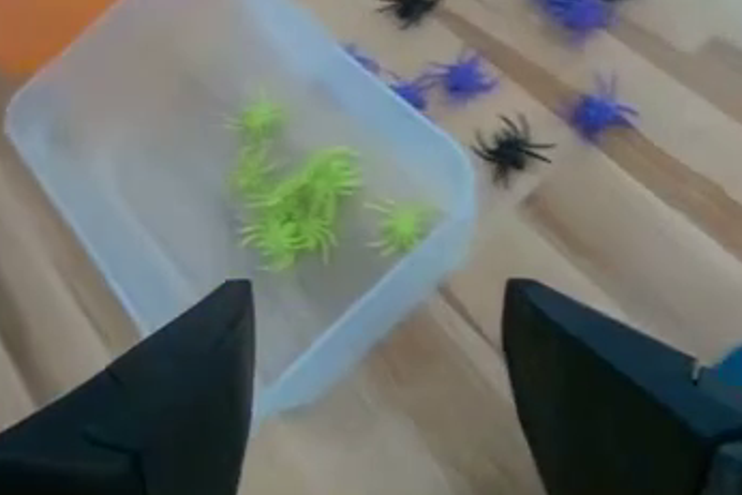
Relative to the gripper, the black spider at (513,148) is on the right.
In the photo, the purple spider at (599,112) is found to the right of the gripper.
The lime green spider at (404,228) lies to the gripper's right.
In the pointing direction, the distance still to close between the jaws and the lime green spider at (404,228) is 18.1 cm.
Along the tool axis, the purple spider at (599,112) sits beyond the tool tip by 19.1 cm.
